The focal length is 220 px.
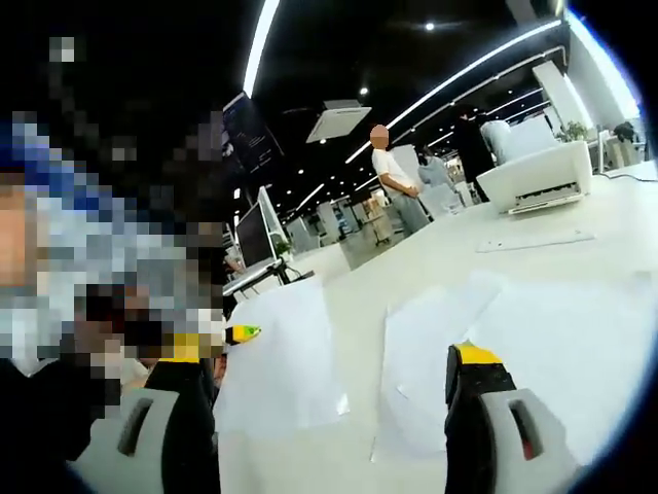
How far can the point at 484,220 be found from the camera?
0.578m

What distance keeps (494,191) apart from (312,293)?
62.7 centimetres

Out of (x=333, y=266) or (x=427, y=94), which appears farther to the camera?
(x=427, y=94)

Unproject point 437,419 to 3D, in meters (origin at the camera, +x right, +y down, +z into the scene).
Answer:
(0.088, 0.138, 0.120)

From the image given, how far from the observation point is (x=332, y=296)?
0.595 metres

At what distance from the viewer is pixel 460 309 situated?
0.840 feet

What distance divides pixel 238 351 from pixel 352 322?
0.213 meters

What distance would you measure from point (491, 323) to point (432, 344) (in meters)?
0.079

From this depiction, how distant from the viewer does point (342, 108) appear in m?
2.638

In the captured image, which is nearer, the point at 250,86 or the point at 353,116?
the point at 250,86

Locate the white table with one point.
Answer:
(606, 206)

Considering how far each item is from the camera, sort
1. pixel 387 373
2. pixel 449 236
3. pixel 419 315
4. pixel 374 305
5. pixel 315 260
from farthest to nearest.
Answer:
pixel 315 260 → pixel 449 236 → pixel 374 305 → pixel 419 315 → pixel 387 373

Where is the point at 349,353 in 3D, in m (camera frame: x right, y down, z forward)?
(0.028, 0.149, 0.289)

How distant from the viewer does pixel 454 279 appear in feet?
1.137

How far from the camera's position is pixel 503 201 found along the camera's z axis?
51.8cm

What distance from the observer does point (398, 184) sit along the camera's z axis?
1929mm

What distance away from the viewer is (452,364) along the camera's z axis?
74mm

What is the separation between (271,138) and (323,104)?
8.291ft
